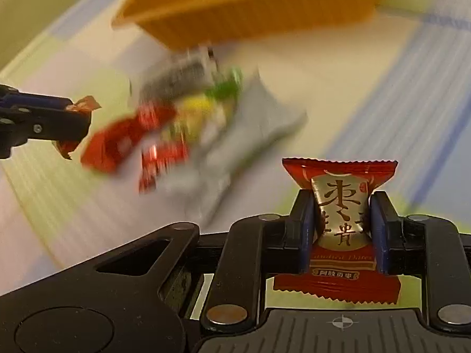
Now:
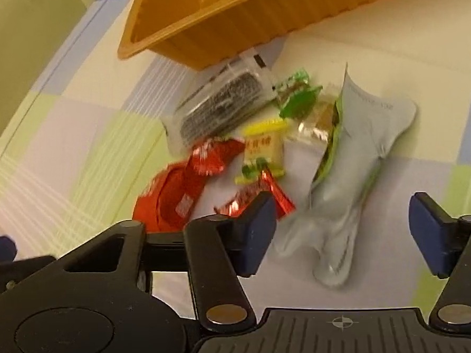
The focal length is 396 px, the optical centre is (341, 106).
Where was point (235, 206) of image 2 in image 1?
[155, 154]
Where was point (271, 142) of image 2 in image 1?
[196, 115]
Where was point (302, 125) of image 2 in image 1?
[222, 110]
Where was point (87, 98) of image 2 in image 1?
[85, 50]
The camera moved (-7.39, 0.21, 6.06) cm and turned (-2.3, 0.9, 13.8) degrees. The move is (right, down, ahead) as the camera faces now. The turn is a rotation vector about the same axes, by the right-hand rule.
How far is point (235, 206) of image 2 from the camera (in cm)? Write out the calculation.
Same point in image 1: (155, 154)
Lens distortion: too large to triangulate
Estimated depth: about 20.6 cm
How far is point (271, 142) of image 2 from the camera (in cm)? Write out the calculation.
Same point in image 1: (196, 115)
Lens distortion: too large to triangulate
Estimated depth: about 23.5 cm
